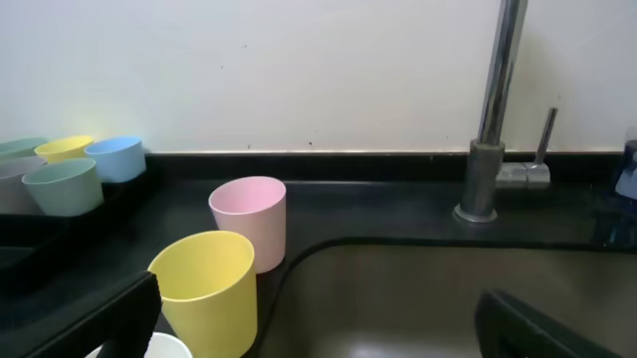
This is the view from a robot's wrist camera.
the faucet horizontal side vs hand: Right.
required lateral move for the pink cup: Left.
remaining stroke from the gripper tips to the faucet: 265 millimeters.
